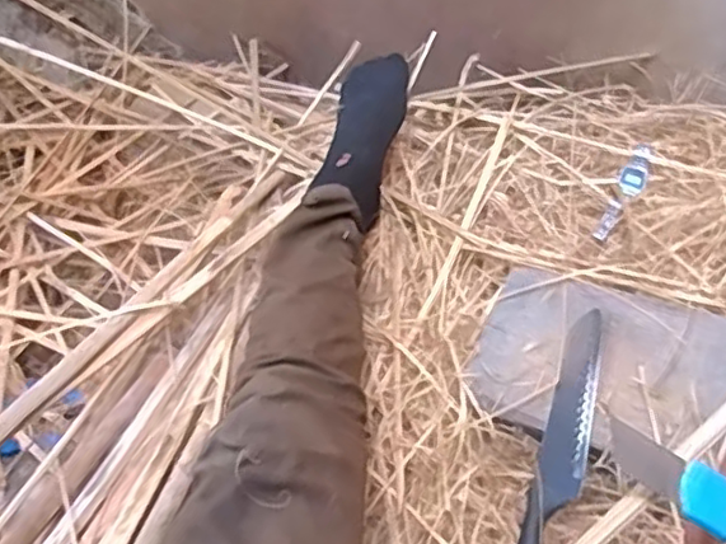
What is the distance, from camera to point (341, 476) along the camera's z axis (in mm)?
610

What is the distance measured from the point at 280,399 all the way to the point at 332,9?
2.462 ft

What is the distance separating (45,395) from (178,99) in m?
0.652

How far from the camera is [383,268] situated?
3.224 ft

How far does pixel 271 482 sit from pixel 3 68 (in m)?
1.069

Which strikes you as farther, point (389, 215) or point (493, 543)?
point (389, 215)

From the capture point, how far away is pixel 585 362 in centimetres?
76.1

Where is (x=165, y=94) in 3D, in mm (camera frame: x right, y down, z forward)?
(-334, -303, 1278)

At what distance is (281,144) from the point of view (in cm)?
108.5

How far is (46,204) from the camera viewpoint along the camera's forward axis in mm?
1083

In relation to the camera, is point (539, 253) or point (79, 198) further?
point (79, 198)

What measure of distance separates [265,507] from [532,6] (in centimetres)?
75.3

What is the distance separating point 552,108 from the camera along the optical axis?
1012 mm

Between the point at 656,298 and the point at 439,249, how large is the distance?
0.896 ft

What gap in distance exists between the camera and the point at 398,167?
1.065 meters

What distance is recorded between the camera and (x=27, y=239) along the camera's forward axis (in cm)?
105.6

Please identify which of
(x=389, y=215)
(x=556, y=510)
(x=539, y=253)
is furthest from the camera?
(x=389, y=215)

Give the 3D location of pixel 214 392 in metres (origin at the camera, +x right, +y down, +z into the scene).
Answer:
(-0.167, 0.133, 0.870)

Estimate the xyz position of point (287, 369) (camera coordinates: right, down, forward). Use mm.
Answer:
(-66, 84, 678)

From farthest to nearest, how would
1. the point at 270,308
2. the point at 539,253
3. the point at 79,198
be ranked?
the point at 79,198 → the point at 539,253 → the point at 270,308

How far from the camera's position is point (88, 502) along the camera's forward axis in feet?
2.694

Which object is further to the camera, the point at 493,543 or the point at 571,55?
the point at 571,55

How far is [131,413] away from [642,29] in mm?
797
